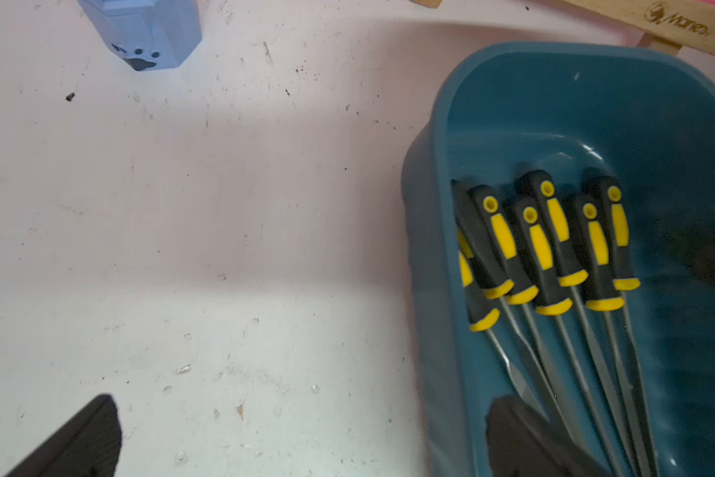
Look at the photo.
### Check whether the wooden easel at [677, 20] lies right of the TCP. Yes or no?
yes

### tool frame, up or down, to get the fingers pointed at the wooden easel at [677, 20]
up

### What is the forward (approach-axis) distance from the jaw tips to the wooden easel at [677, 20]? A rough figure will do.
0.17 m

